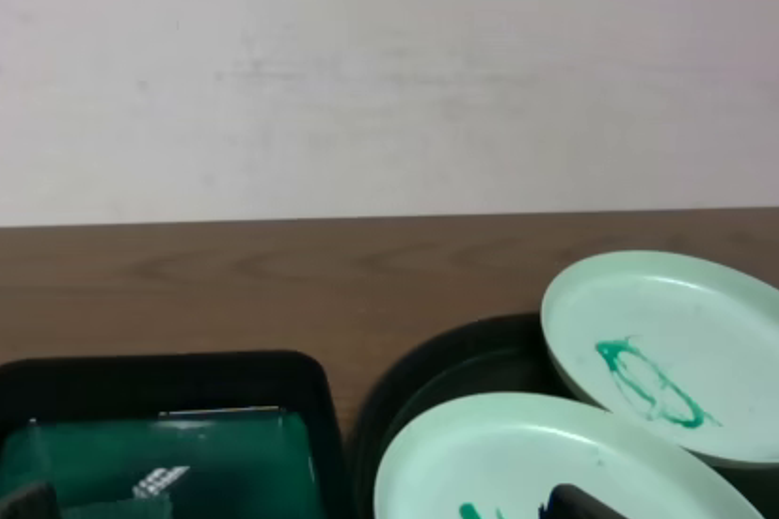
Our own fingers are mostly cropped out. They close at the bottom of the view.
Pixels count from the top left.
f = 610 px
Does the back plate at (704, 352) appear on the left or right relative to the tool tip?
Right, judging by the image.

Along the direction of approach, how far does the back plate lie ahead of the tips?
277 mm more.

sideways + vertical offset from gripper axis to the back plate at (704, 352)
Move the gripper 269 mm right and 137 mm down.

